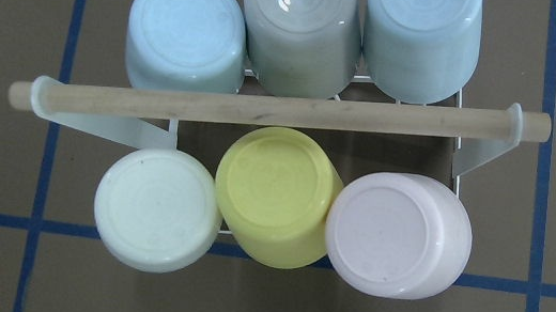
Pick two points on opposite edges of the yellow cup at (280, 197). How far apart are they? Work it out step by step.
Real size: about 5.5 cm
Edges: (216, 181), (328, 210)
Size in the image = sqrt((328 - 216)^2 + (210 - 181)^2) = 116 px
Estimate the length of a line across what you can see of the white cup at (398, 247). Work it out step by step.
Real size: about 5.7 cm
Edges: (398, 173), (398, 297)
Size in the image = 297 - 173 = 124 px
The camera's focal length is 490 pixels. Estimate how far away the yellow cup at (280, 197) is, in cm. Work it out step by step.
Depth = focal length * real size / size in the image = 490 * 5.5 / 116 = 23.2 cm
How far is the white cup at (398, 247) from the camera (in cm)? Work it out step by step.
Depth = focal length * real size / size in the image = 490 * 5.7 / 124 = 22.5 cm
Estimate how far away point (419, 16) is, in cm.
24.6
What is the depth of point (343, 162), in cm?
39.4
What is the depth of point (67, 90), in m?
0.230
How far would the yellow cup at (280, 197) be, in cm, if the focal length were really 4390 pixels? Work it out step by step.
Depth = focal length * real size / size in the image = 4390 * 5.5 / 116 = 208.1 cm
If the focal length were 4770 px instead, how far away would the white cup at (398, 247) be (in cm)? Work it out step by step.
Depth = focal length * real size / size in the image = 4770 * 5.7 / 124 = 219.3 cm
